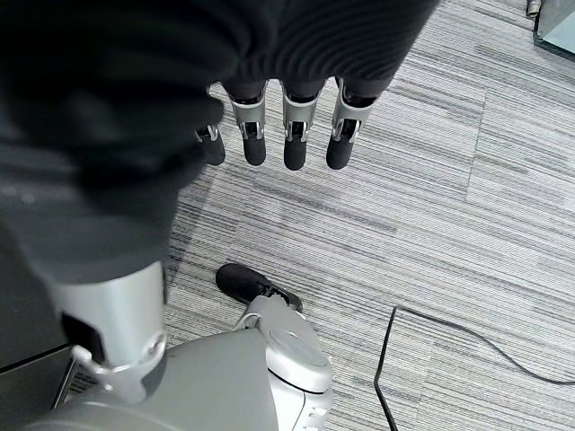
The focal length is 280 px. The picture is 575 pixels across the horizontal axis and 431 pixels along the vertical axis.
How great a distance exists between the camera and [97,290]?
7.9cm

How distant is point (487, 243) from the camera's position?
0.622m

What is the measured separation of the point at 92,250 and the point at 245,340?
8.09 inches

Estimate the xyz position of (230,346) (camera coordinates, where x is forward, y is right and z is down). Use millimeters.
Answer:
(237, -36, 98)

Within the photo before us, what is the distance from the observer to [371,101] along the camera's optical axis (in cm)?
11.4

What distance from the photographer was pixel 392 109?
0.668 meters

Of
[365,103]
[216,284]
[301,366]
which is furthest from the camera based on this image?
[216,284]

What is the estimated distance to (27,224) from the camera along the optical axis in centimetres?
6.0

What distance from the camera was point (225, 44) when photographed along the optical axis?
0.052 m

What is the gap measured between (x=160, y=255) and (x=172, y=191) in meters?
0.025

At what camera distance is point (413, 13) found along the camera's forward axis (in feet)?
0.192

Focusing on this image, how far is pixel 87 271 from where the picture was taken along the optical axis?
7.3cm

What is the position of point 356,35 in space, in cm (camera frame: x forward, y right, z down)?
(6.3, 1.8, -4.3)

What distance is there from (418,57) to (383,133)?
0.727ft

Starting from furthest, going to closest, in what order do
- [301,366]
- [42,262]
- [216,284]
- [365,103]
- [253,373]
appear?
[216,284]
[301,366]
[253,373]
[365,103]
[42,262]

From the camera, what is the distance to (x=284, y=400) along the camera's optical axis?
25.2cm

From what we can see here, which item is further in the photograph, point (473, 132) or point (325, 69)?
point (473, 132)

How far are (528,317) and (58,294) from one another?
31.88 inches

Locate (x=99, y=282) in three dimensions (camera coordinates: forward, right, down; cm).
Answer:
(7.7, -4.7, 1.4)

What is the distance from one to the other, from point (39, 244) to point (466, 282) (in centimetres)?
72.1

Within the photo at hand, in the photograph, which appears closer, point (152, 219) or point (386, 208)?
point (152, 219)

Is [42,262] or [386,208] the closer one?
[42,262]

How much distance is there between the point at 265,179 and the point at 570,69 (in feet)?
2.707
